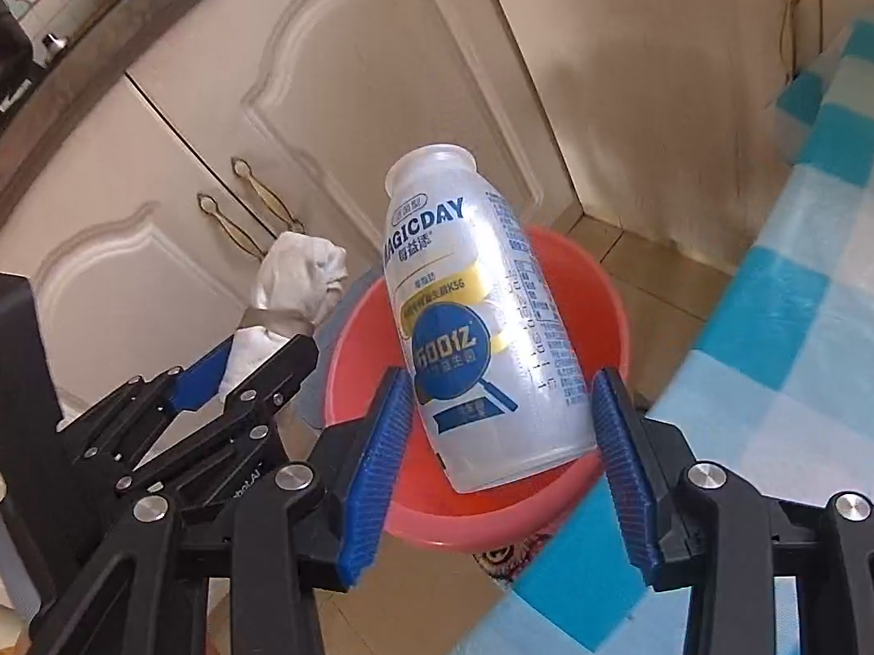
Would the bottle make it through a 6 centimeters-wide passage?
yes
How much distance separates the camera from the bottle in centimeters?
11.2 centimeters, roughly.
